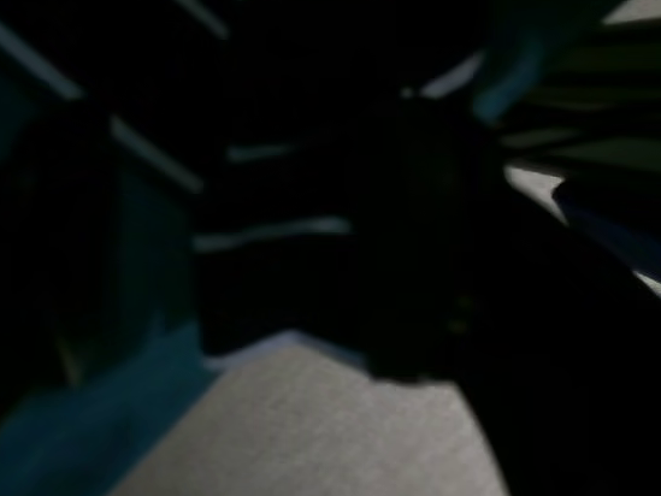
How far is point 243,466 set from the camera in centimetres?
104.1

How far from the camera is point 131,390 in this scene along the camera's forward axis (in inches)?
5.49

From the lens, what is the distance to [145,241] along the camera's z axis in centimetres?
13.2

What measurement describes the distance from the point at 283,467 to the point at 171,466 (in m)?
0.178

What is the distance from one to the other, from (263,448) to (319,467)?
4.12 inches

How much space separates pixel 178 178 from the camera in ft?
0.427

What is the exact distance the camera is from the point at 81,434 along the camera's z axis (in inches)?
5.46

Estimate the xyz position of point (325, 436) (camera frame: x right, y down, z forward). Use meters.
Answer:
(-0.013, 0.301, 1.076)

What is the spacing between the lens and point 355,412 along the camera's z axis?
3.561 ft

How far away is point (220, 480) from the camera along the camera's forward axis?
3.395 ft

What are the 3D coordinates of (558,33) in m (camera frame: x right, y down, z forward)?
(0.050, -0.048, 0.149)

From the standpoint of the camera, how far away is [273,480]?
3.490ft

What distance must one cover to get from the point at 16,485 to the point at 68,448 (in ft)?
0.045

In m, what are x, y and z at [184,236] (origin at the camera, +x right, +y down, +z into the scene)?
(-0.031, -0.002, 0.133)

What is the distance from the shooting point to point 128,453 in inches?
5.65

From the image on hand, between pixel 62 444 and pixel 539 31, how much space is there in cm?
13.8
